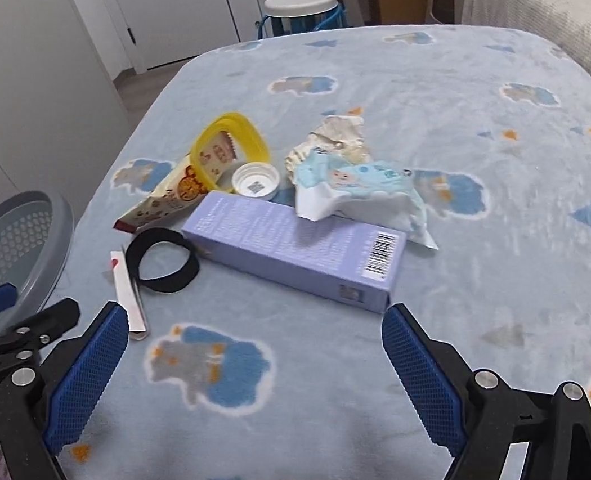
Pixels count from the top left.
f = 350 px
1. What is the depth value of the printed snack wrapper @ [171, 196] in cm?
26.9
2. i need the depth for the grey perforated plastic bin @ [3, 252]
Give it in cm.
38.5
3. I want to know how far the white red-marked strip wrapper @ [129, 295] is from the camera. Give it in cm.
23.2
4. Give me the direct distance from the white round cap @ [256, 179] to the long lavender cardboard box @ [294, 251]. Give it in cm.
11.2
5. What's the depth to the white round cap @ [256, 179] in cm?
30.3
6. Please tell me the depth of the long lavender cardboard box @ [294, 251] as seen from the camera. Give it in cm.
21.5
7. What's the distance to the point at [52, 176] from the camera position in cm?
70.4
